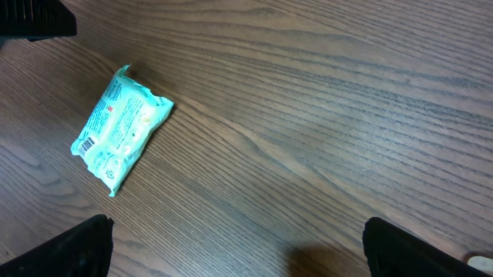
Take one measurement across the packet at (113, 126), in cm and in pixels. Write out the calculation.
Real size: about 7.1 cm
Edges: (92, 112), (144, 147)
Size in the image = sqrt((144 - 92)^2 + (147 - 112)^2) = 63 px
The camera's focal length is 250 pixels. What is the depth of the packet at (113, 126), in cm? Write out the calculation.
Depth = focal length * real size / size in the image = 250 * 7.1 / 63 = 28.2 cm
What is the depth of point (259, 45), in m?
0.250
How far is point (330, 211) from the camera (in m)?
0.220
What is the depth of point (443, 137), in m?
0.200
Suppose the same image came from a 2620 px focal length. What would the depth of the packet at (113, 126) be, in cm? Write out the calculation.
Depth = focal length * real size / size in the image = 2620 * 7.1 / 63 = 295.3 cm
